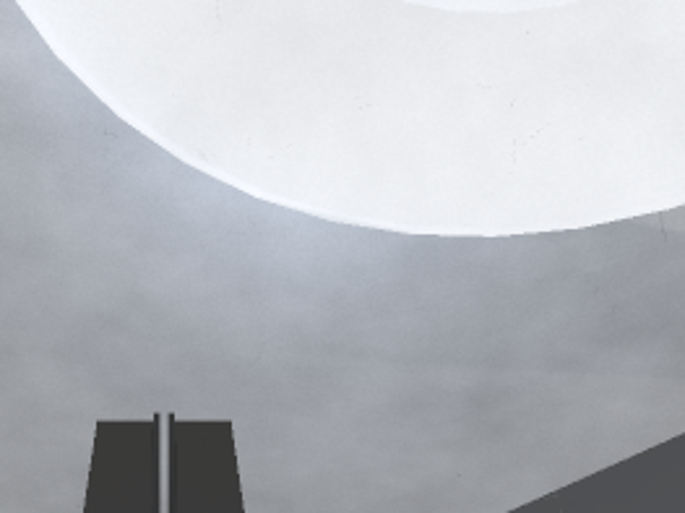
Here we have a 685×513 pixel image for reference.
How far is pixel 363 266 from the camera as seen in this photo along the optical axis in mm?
311

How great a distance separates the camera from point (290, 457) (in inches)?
14.61

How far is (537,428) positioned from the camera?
36.8 centimetres

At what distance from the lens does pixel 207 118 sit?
0.807 feet

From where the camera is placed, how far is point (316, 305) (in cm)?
32.1

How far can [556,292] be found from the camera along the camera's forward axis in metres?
0.324
